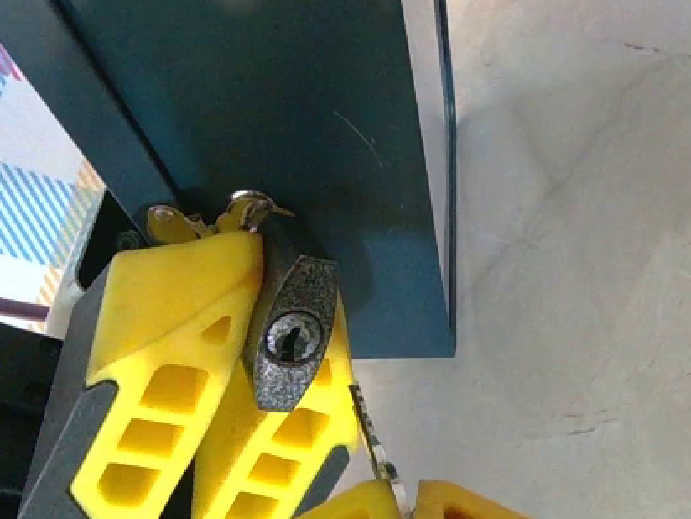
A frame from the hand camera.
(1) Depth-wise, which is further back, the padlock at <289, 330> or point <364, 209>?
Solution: point <364, 209>
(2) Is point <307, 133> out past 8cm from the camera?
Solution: yes
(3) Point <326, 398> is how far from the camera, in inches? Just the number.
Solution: 5.3
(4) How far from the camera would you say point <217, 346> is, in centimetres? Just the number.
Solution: 12.4
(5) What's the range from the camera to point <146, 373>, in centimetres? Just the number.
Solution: 12.0
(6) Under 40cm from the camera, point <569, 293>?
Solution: yes
